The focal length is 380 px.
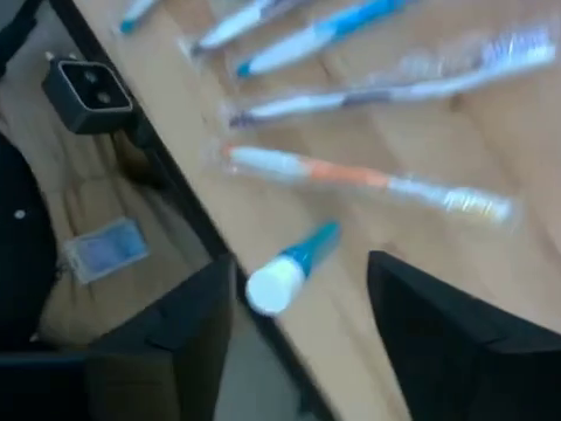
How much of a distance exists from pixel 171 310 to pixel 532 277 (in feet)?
0.750

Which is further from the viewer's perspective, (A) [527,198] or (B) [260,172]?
(B) [260,172]

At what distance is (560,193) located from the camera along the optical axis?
21.1 centimetres

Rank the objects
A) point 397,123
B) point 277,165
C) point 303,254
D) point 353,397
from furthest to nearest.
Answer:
point 353,397 > point 277,165 > point 397,123 > point 303,254

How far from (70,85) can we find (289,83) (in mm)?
149

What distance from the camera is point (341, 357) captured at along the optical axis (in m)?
0.286

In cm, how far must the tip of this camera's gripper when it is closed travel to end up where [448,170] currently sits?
15.5

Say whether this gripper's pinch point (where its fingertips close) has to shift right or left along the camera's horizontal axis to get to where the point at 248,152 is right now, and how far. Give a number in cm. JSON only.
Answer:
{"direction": "left", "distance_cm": 3.1}

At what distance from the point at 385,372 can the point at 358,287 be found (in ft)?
0.223

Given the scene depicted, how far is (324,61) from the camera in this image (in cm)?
24.0

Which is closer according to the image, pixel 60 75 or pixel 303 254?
pixel 303 254

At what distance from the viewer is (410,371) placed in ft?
0.274

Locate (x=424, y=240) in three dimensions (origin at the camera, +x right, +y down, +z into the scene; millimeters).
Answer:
(91, 19, 242)

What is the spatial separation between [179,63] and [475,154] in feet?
0.685

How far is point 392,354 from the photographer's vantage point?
0.304ft

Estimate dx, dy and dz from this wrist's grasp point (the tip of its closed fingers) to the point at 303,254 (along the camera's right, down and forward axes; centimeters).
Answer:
(0.4, 0.6, 9.7)

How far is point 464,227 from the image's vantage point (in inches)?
9.11

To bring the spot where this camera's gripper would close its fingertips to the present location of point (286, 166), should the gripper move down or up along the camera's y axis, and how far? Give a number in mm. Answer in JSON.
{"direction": "up", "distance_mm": 48}

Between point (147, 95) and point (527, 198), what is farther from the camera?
point (147, 95)

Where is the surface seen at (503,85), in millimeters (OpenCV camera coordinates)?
(122, -68, 210)

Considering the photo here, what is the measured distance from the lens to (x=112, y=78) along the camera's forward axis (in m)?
0.288

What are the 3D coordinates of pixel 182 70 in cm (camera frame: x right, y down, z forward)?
(-7.2, -10.2, 27.7)

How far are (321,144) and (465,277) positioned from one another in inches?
4.84

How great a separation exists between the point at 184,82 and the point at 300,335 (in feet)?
0.688

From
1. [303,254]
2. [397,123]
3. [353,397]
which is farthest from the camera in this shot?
[353,397]

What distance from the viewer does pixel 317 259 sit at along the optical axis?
22.0 cm

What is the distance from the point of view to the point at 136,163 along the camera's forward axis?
1.035 ft
